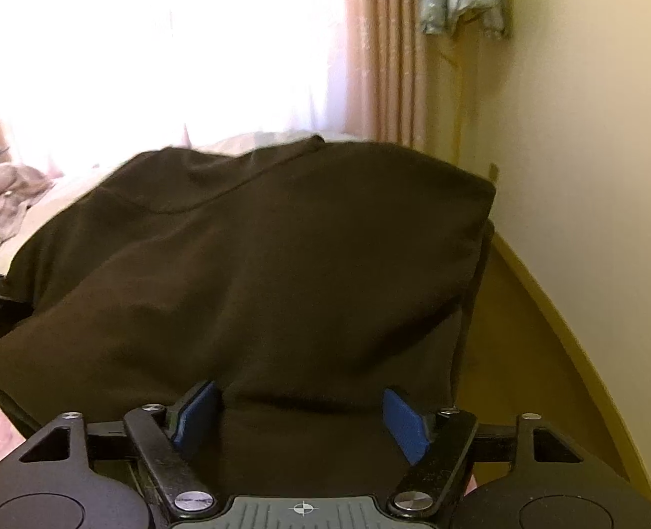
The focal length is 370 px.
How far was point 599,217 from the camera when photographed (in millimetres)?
1287

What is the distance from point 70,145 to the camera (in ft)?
5.87

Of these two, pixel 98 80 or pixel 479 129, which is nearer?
pixel 98 80

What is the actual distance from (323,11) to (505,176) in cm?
151.7

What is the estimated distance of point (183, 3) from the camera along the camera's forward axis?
1.59m

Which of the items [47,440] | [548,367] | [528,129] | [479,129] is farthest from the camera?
[479,129]

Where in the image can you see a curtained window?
(178, 56)

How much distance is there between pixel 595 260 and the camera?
4.294ft

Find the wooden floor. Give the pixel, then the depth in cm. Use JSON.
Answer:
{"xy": [528, 332], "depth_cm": 159.7}

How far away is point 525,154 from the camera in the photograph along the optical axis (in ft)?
6.30

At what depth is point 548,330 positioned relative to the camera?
1.59 metres

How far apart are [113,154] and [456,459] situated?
2325mm

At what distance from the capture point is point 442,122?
262.8 cm

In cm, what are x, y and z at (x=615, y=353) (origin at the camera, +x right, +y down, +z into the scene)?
(114.5, 30.1, 111.3)

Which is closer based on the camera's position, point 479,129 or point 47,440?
point 47,440

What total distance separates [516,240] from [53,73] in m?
2.90

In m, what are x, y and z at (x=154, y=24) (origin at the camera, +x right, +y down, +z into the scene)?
(-0.886, -1.355, 1.599)

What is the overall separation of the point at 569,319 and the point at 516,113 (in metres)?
1.28

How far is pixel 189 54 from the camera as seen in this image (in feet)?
5.74
